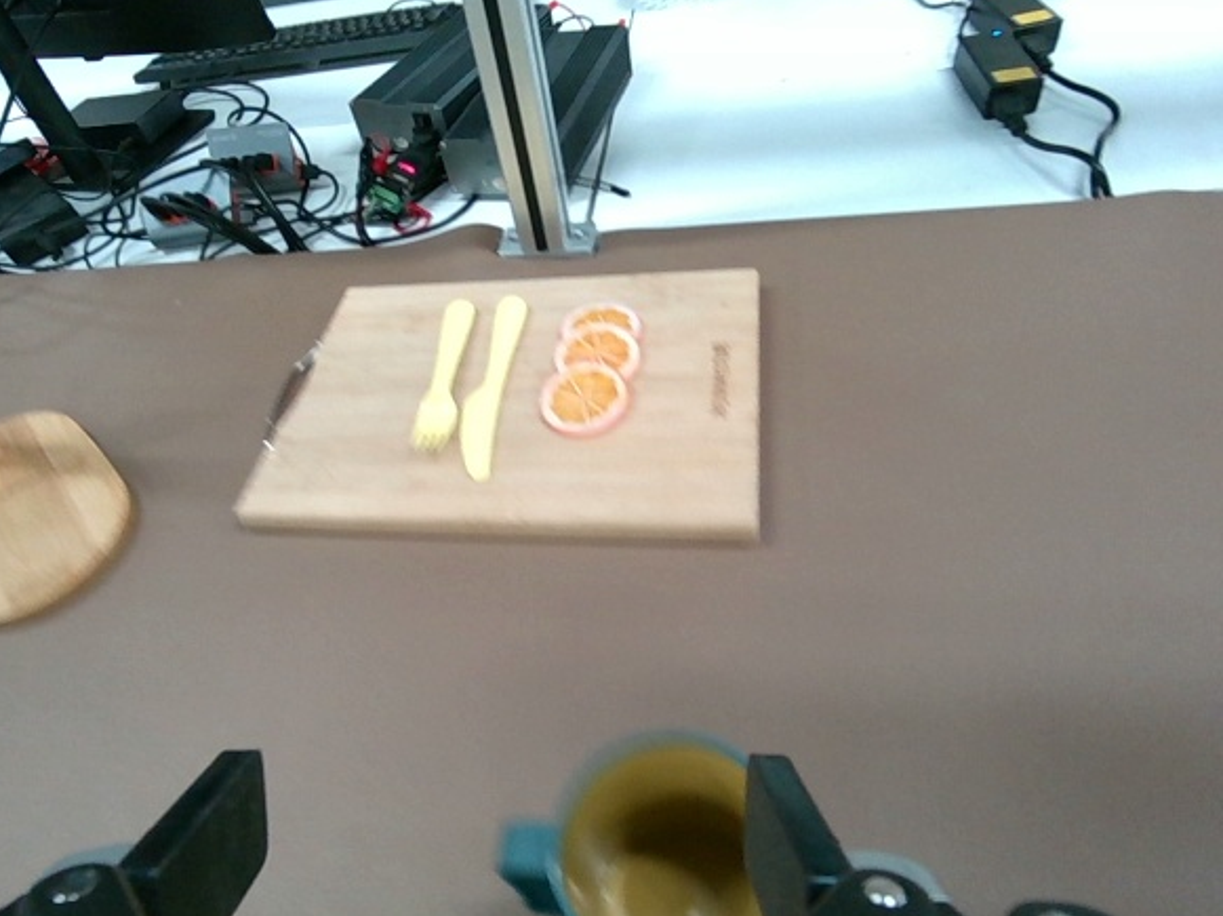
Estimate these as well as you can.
To get the wooden peg rack near (13, 514) centred in the shot as soon as possible, should the camera turn right or left?
(A) left (B) right
=> A
Measuring x from the photo's centre, increasing to the right, is the wooden peg rack near (13, 514)'s horizontal error negative or positive?
(A) positive (B) negative
=> B
